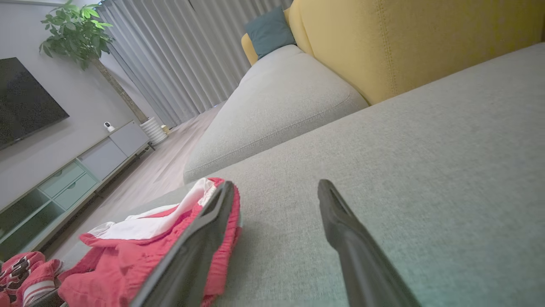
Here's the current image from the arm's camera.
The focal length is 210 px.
### Is the separation between the wooden floor at pixel 166,170 and the camera under 170 inches? Yes or no?
yes

### Distance of the teal pillow at pixel 268,29 from camera < 160 inches? Yes or no?
yes

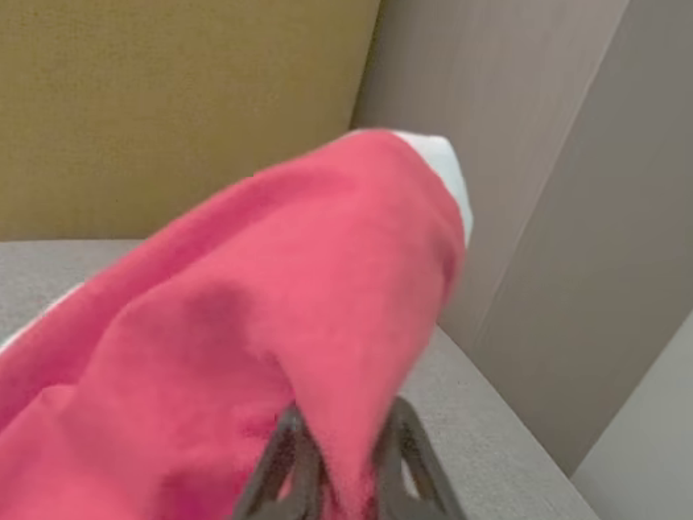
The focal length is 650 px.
### Is the separation between the yellow cushion at pixel 115,24 and the camera under 37 inches? Yes or no?
yes

### Distance of the point at 540,250 from camera < 20 inches? Yes or no?
yes

